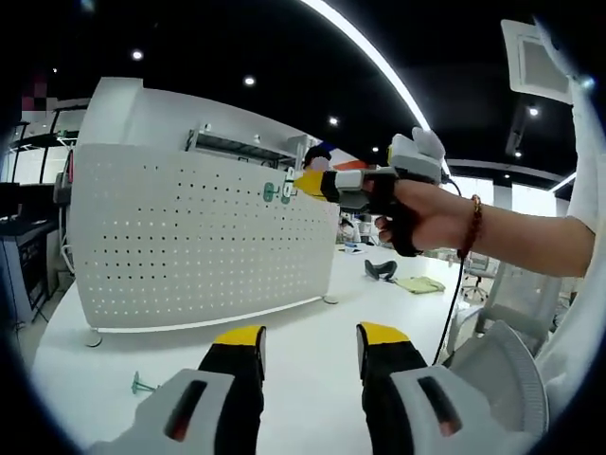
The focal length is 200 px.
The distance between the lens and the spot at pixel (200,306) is 37.6 cm.
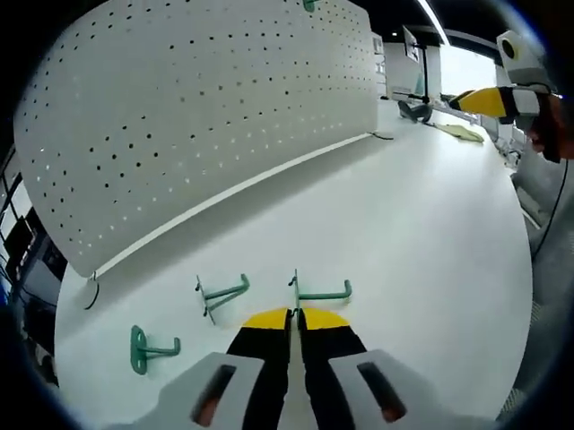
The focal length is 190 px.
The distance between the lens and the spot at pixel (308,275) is 15.2 cm.
